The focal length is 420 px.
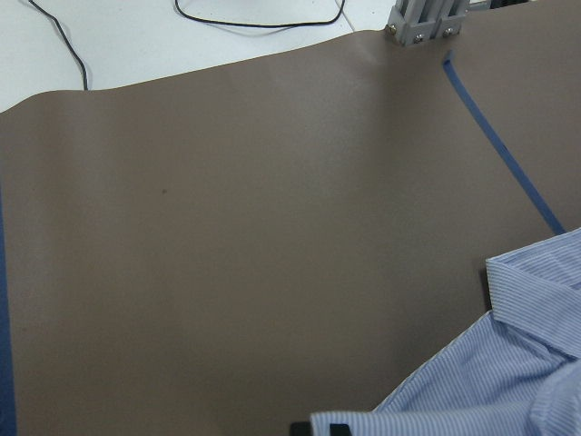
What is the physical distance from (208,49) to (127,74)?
0.348 feet

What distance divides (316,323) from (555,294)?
0.564 feet

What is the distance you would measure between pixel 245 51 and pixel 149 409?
0.445 m

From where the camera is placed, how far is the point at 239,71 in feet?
1.258

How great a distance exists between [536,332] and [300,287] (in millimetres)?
162

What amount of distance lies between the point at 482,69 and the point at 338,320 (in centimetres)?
28.4

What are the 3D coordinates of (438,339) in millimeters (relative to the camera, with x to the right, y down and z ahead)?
(98, 79, 283)

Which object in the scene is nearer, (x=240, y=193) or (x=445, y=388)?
(x=445, y=388)

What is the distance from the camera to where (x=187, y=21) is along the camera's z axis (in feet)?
1.856

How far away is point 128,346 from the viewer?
0.270m

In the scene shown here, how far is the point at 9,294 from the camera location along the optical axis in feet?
0.923

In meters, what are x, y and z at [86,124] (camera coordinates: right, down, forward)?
(-0.168, -0.079, 0.347)

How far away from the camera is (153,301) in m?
0.284

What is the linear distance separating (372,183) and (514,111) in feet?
0.518

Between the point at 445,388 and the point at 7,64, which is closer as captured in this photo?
the point at 445,388

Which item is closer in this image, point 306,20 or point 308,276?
point 308,276

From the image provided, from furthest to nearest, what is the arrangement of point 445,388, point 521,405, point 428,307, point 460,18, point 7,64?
point 7,64
point 460,18
point 428,307
point 445,388
point 521,405

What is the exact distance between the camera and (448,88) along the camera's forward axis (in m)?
0.387

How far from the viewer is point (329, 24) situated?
577 millimetres

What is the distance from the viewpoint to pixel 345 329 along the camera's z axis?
0.282 meters

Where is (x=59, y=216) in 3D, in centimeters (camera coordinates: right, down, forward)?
(-17.0, -0.3, 30.9)

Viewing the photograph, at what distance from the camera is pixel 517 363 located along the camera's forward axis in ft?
0.903

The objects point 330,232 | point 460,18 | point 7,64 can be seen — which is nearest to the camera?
point 330,232
